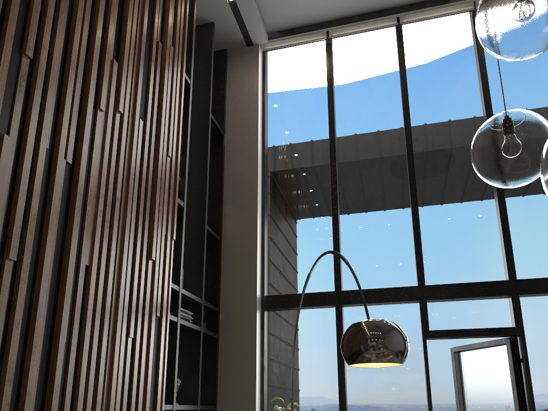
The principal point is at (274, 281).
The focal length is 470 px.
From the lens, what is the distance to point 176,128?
3.97 meters

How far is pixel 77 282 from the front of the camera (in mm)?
2609

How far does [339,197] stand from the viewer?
539 cm

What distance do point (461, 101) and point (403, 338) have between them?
422cm

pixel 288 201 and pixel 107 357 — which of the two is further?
pixel 288 201

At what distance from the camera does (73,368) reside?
2.52m

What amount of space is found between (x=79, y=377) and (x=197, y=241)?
2.51 meters

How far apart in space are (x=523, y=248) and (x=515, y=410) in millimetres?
1605

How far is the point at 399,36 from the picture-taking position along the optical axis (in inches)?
221

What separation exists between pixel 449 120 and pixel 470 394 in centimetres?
304

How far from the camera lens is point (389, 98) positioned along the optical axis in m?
5.56

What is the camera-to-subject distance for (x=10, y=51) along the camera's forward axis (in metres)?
2.22

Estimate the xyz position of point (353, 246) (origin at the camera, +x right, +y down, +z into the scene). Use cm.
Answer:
(88, -39, 520)

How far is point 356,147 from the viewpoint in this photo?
5.50 meters

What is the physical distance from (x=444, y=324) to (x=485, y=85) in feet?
8.85

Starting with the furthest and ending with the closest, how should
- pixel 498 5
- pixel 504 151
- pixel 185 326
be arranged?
pixel 185 326
pixel 504 151
pixel 498 5

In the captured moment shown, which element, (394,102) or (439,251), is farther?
(394,102)

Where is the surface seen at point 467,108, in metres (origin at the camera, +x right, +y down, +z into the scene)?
(2.18, -1.95, 5.27)

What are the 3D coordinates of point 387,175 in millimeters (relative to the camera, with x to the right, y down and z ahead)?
(1291, -1209, 5316)

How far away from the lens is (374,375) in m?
4.79

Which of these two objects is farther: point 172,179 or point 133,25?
point 172,179

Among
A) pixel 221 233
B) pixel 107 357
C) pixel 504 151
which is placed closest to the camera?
pixel 504 151

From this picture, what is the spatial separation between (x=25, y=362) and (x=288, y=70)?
16.7 feet
